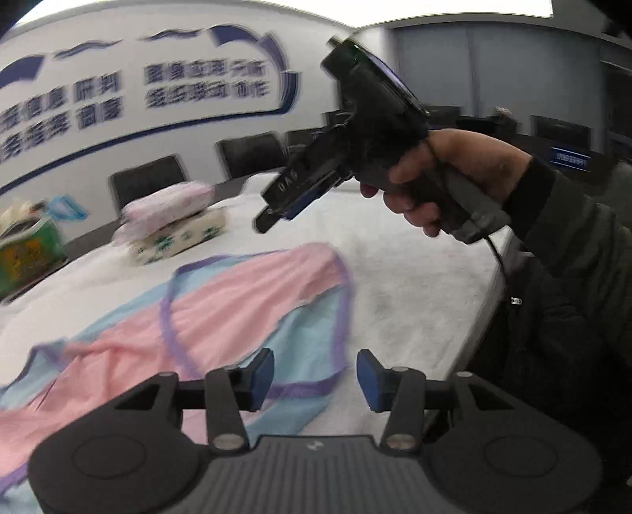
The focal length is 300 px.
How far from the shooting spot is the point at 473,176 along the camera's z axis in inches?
7.44

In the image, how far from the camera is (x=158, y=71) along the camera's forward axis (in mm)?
1696

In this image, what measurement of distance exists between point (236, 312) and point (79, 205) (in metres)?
2.474

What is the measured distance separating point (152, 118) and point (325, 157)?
8.196 feet

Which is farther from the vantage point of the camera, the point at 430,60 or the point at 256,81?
the point at 430,60

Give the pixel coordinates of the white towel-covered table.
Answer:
(414,276)

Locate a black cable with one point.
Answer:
(498, 259)

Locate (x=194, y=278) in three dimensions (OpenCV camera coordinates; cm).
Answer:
(-14.8, -0.8, 34.0)

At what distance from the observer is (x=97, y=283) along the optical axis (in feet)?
1.182

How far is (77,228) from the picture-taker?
173.6cm

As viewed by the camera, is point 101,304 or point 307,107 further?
point 307,107

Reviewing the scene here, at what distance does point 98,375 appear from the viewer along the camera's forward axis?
204 mm

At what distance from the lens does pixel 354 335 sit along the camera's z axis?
0.772 feet

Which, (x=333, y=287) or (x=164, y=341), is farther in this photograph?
(x=333, y=287)

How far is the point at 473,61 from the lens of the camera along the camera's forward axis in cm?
234.3

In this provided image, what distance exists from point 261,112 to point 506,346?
2.876 metres

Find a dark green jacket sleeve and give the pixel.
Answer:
(572, 238)

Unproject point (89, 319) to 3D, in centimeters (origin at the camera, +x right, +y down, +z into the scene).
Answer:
(-27.9, 4.2, 28.1)

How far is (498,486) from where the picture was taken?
0.131 feet

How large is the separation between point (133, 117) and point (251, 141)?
1.245 m
